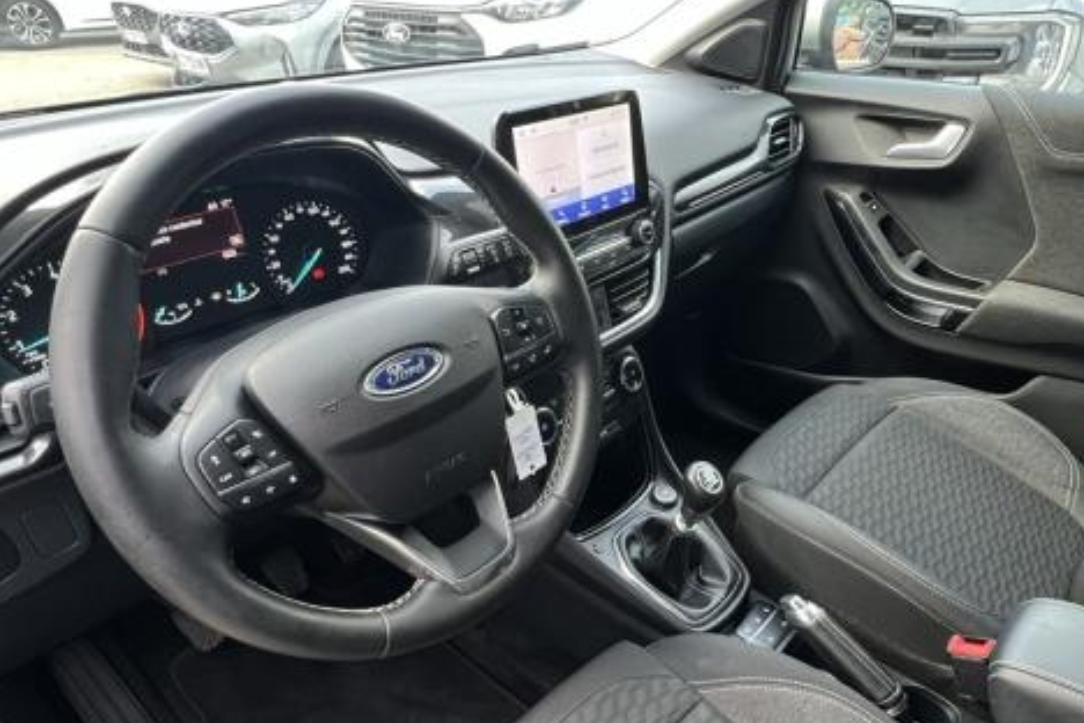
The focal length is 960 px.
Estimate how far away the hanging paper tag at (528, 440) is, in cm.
110.0
